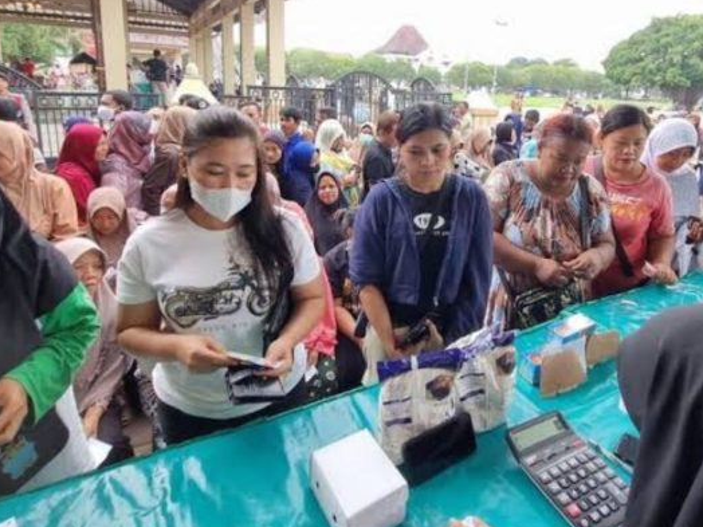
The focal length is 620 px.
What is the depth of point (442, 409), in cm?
121.8
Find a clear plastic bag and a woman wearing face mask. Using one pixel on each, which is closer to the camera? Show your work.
Clear plastic bag: pixel (486, 377), depth ≈ 127.3 cm
Woman wearing face mask: pixel (218, 283), depth ≈ 140.6 cm
Compare the depths: 127.3 < 140.6
Closer: clear plastic bag
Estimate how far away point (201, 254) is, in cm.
139.9
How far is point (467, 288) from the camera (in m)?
1.80
